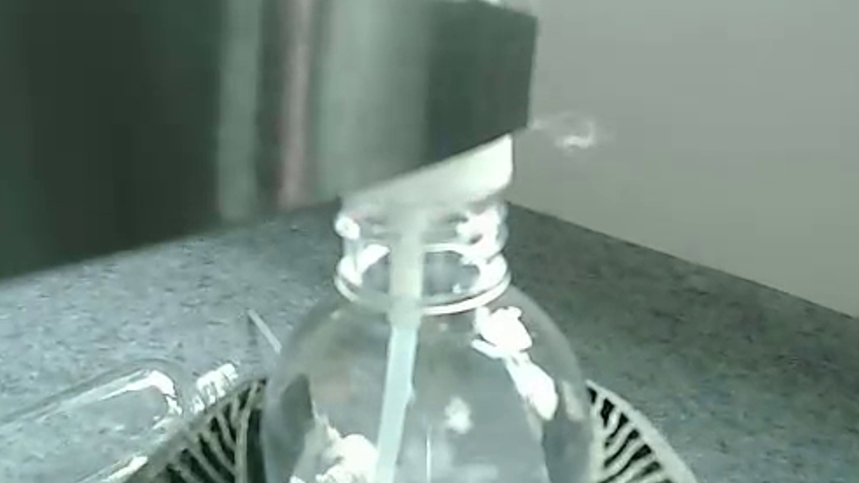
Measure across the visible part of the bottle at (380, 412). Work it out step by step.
Physical size ≈ 4.5 cm
Opposite edges: (262, 427), (583, 387)
Size in pixels = sqrt((583 - 262)^2 + (427 - 387)^2) = 323 px
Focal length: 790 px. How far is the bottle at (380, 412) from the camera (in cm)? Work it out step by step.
Distance from the camera = focal length * physical size / size in pixels = 790 * 4.5 / 323 = 11.0 cm
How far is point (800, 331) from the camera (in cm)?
40.1
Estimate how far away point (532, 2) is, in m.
0.458
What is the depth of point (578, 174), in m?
0.479
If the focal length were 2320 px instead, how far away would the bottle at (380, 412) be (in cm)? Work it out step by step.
Distance from the camera = focal length * physical size / size in pixels = 2320 * 4.5 / 323 = 32.3 cm
